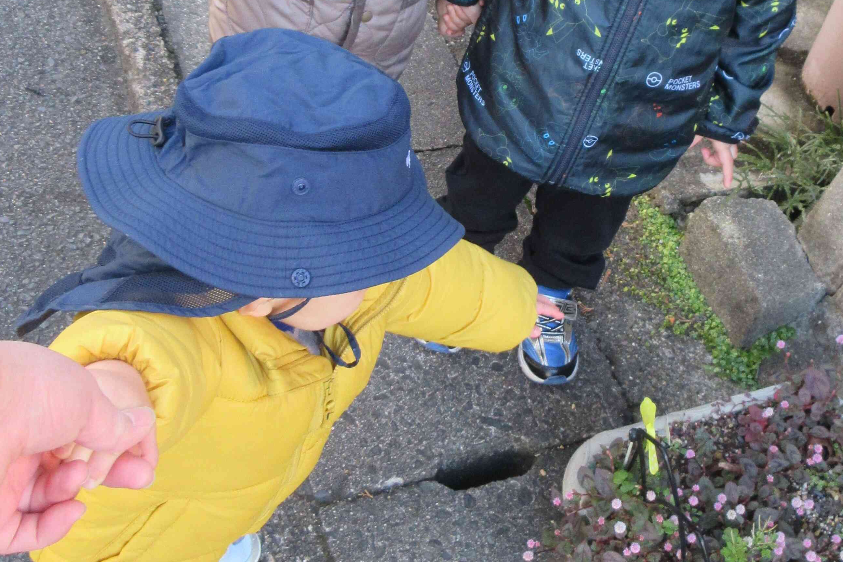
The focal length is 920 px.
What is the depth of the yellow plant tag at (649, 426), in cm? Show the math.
Edge pixels: (647, 396), (651, 474)
Physical size ≈ 16.2 cm
Size in the image = √((651 − 647)² + (474 − 396)²) = 78 px
Depth = focal length × physical size ÷ size in the image = 920 × 16.2 ÷ 78 = 191.1 cm
